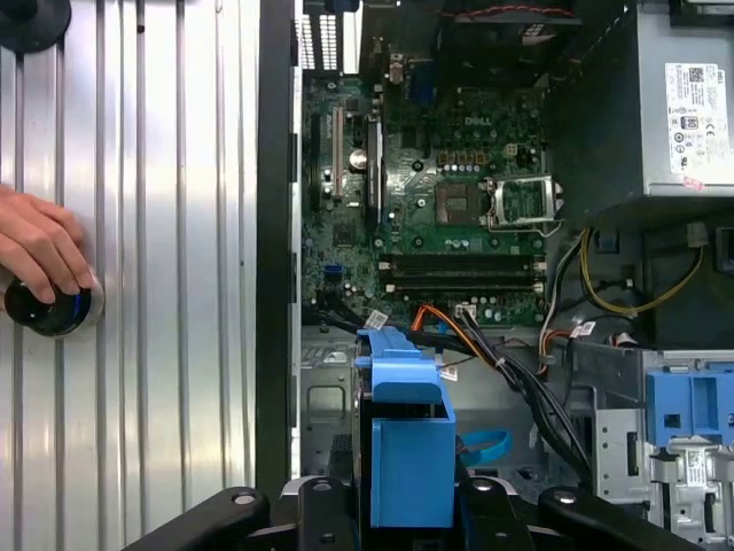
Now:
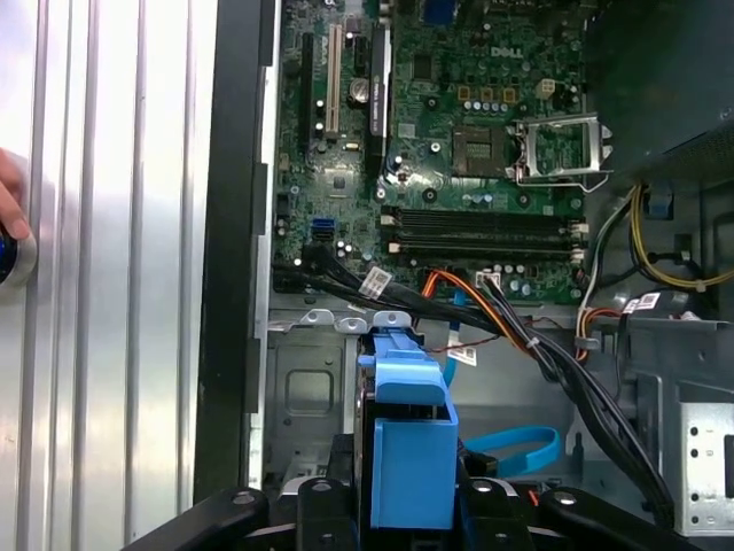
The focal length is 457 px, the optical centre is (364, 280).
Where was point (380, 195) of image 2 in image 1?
[377, 244]
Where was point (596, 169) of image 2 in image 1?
[551, 218]
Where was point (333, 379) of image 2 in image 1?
[344, 392]
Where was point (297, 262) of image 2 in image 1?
[313, 301]
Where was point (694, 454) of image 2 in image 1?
[605, 445]
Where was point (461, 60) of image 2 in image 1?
[440, 129]
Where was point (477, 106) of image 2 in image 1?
[454, 167]
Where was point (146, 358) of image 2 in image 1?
[193, 380]
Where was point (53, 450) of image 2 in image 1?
[123, 456]
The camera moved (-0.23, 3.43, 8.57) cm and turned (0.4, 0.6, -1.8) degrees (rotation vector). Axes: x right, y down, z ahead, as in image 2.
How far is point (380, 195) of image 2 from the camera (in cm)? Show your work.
Match in image 1: (377, 244)
Lens distortion: small
Without the rotation = (377, 244) rotated by (-0.4, -0.6, 1.8) degrees = (373, 248)
Disparity in y = 248 - 195 = 53 px
Pixels from centre = 248 - 280 = -32 px
Depth = (focal length × move down - pixels from centre × move ahead) / disparity = (457 × 3.43 - (-32) × 8.57) / 53 = (1567.51 - (-274.24)) / 53 = 1841.75 / 53 = 34.8 cm
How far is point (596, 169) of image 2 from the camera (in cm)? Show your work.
Match in image 1: (551, 218)
Lens distortion: small
Without the rotation = (551, 218) rotated by (-0.4, -0.6, 1.8) degrees = (547, 227)
Disparity in y = 227 - 169 = 58 px
Pixels from centre = 227 - 280 = -53 px
Depth = (focal length × move down - pixels from centre × move ahead) / disparity = (457 × 3.43 - (-53) × 8.57) / 58 = (1567.51 - (-454.21)) / 58 = 2021.72 / 58 = 34.9 cm
